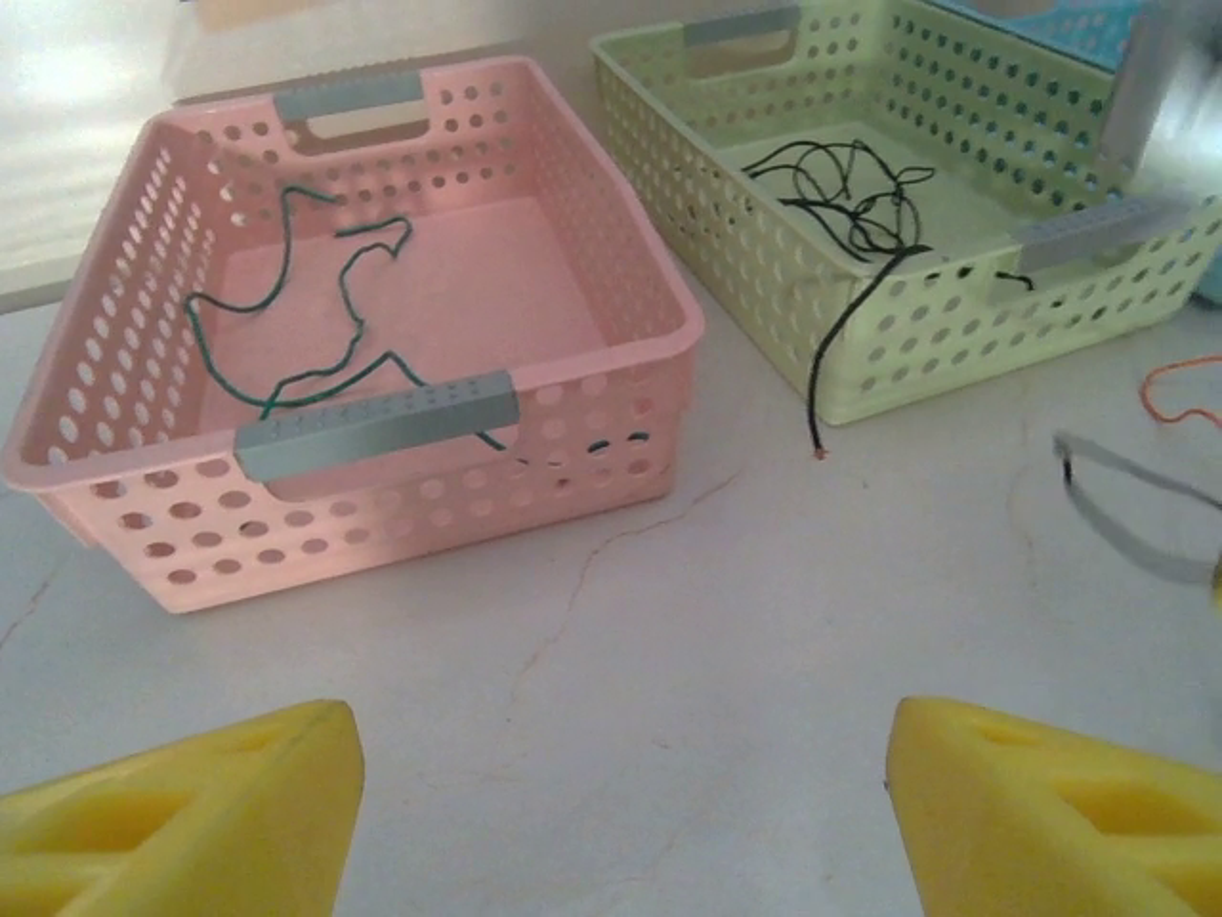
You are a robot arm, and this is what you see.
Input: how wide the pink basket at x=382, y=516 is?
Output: Approximately 21.0 cm
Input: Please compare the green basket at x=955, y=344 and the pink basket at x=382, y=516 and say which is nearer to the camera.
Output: The pink basket
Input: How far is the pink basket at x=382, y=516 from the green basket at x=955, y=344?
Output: Approximately 23.0 cm
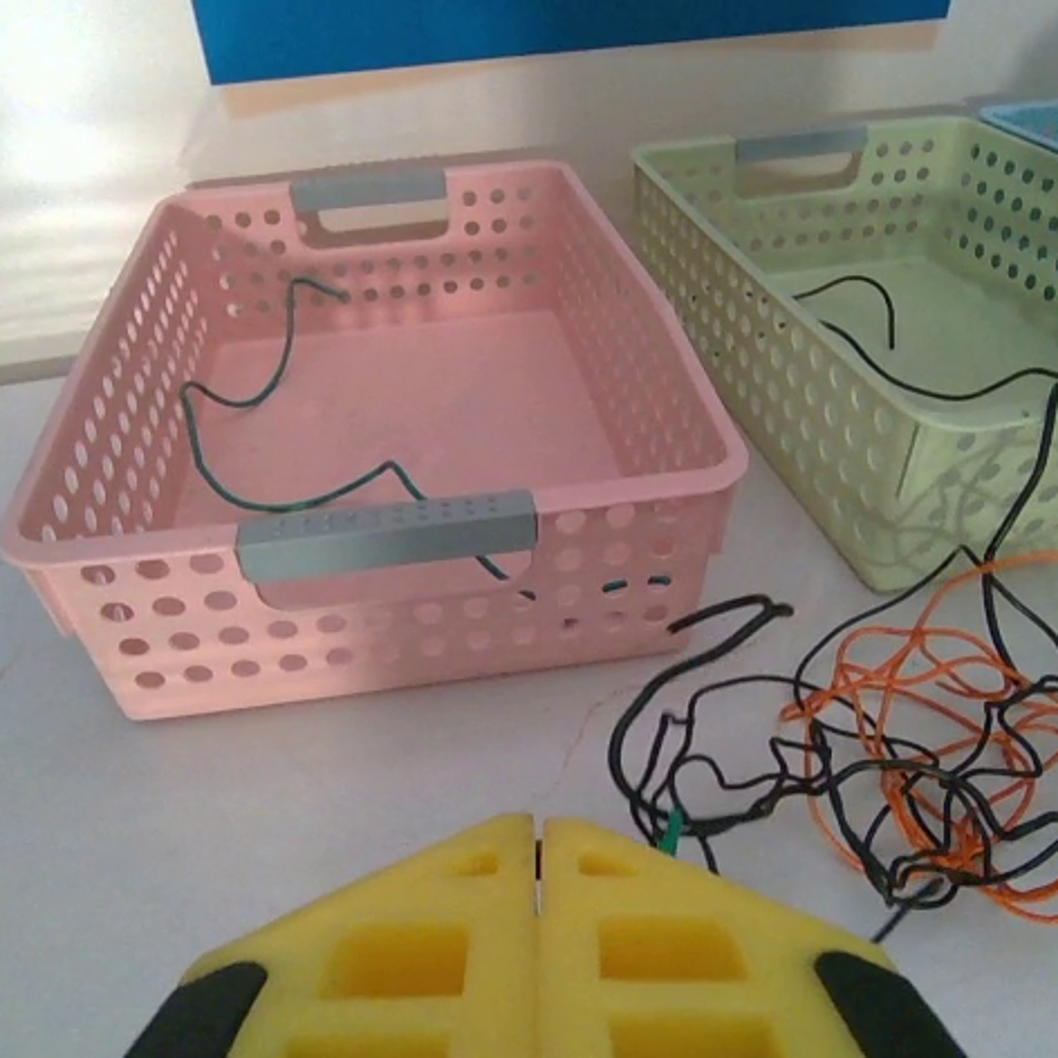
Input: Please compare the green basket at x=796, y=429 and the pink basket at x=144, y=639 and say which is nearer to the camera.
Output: The pink basket
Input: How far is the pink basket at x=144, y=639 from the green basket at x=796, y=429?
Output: Approximately 24.8 cm
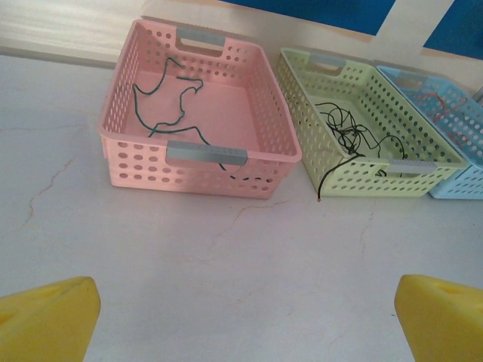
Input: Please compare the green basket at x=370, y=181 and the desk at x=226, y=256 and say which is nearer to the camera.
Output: The desk
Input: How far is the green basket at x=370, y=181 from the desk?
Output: Approximately 22.0 cm
